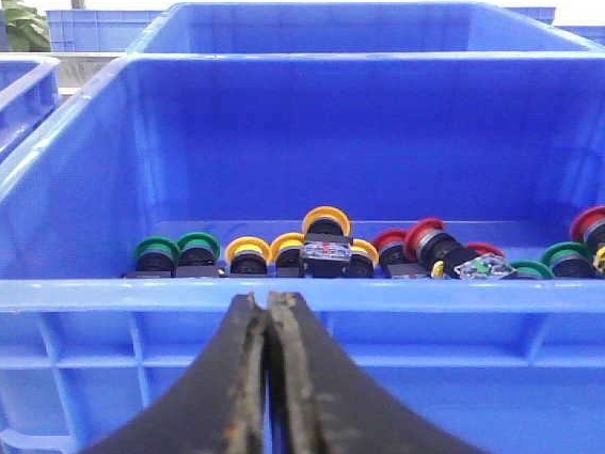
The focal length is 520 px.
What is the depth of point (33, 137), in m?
0.283
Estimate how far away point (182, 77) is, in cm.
43.4
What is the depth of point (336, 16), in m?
0.724
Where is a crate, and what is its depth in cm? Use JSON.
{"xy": [191, 27], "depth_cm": 72.8}
